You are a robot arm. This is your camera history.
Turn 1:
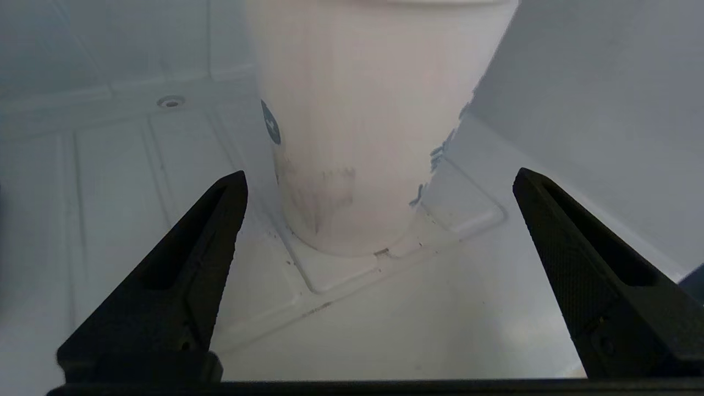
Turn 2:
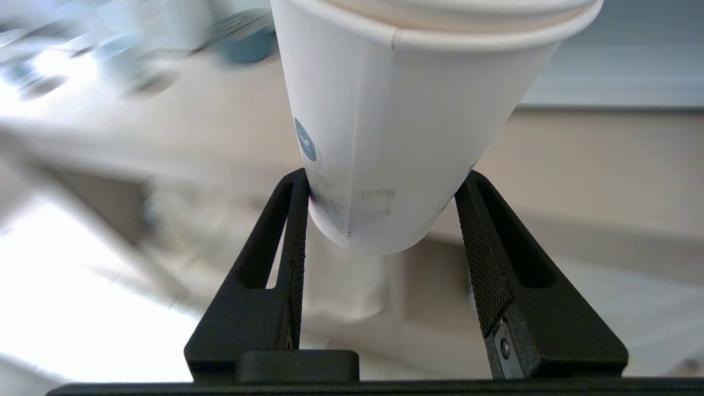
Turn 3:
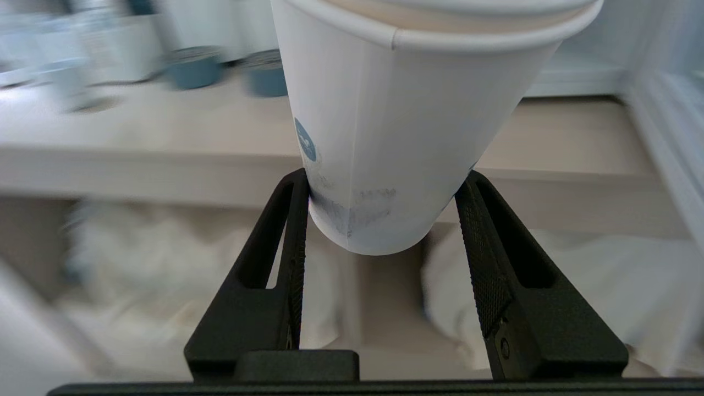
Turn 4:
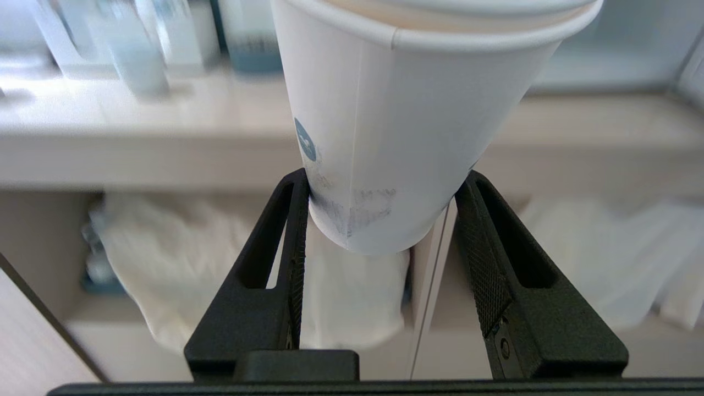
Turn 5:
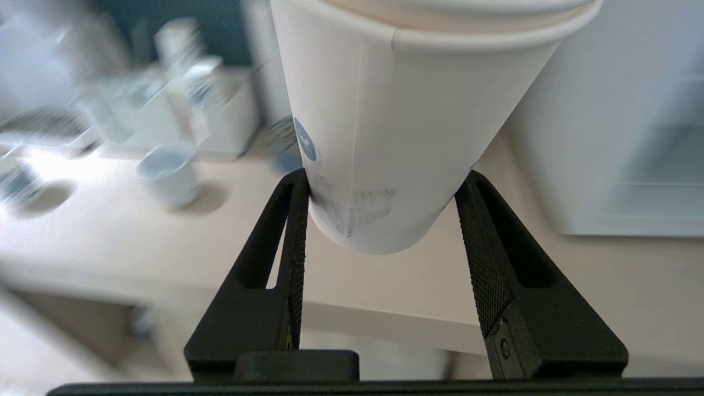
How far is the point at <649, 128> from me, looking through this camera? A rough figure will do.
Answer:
36 cm
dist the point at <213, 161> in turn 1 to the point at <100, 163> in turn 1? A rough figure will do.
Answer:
5 cm
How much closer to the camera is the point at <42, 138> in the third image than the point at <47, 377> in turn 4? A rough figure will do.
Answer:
36 cm
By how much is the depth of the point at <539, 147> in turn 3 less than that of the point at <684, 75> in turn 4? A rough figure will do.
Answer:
16 cm
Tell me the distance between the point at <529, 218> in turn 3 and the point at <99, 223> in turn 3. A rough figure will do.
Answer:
97 cm
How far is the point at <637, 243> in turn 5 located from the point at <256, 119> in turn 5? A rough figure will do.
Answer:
62 cm
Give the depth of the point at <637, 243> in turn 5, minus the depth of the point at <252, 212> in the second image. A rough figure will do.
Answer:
-36 cm
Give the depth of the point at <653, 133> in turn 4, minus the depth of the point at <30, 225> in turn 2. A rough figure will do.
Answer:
-71 cm
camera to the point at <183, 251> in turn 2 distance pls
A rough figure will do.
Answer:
100 cm
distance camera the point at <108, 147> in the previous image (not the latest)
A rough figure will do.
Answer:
52 cm
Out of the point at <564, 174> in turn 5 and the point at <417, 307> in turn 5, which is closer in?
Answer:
the point at <417, 307> in turn 5
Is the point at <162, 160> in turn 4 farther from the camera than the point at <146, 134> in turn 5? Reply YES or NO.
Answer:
NO
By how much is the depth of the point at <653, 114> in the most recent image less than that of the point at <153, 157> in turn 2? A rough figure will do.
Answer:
23 cm
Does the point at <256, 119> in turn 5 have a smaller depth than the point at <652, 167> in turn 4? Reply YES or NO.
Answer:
NO
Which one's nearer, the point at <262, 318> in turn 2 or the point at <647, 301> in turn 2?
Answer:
the point at <262, 318> in turn 2
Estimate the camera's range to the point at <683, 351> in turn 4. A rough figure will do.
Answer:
84 cm
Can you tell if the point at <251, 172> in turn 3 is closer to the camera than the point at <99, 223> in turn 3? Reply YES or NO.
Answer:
YES
